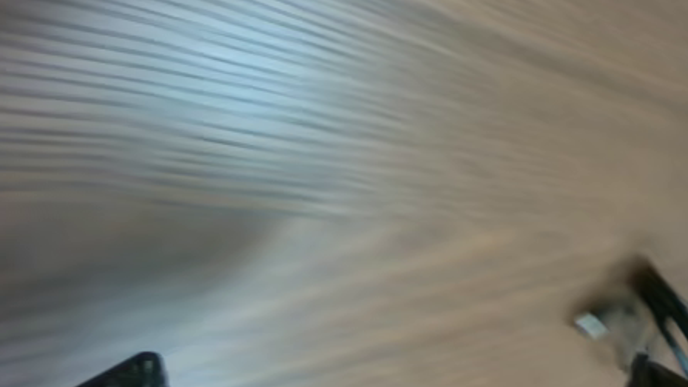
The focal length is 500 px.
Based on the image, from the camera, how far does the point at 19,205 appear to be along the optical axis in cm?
15.9

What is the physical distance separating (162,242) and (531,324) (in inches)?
7.88

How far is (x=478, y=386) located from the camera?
0.863 feet

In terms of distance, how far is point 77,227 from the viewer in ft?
0.55

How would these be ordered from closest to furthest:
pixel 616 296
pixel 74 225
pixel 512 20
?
pixel 74 225 < pixel 512 20 < pixel 616 296

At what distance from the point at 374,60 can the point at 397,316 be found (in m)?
0.11

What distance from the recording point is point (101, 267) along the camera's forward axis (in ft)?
0.56

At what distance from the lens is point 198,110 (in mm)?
175

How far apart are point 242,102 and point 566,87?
0.16m

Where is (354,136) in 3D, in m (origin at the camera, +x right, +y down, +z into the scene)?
(0.005, -0.023, 0.201)

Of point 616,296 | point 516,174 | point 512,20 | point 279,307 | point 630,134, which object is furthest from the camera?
point 616,296

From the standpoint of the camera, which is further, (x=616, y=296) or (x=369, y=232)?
(x=616, y=296)

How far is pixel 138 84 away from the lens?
16.6 centimetres

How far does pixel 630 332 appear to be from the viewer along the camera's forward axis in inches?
12.56

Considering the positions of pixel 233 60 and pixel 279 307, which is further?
pixel 279 307

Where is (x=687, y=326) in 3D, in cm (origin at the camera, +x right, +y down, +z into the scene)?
(21.3, 8.2, 28.5)

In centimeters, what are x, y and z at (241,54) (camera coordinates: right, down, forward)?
(-3.4, -4.7, 17.7)

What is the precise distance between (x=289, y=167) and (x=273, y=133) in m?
0.01

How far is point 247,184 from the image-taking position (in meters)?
0.19

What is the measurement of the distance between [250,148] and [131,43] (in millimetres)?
49

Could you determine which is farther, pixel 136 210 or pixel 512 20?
pixel 512 20

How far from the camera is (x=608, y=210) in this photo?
0.28 m

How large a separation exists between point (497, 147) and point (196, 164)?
0.445 feet
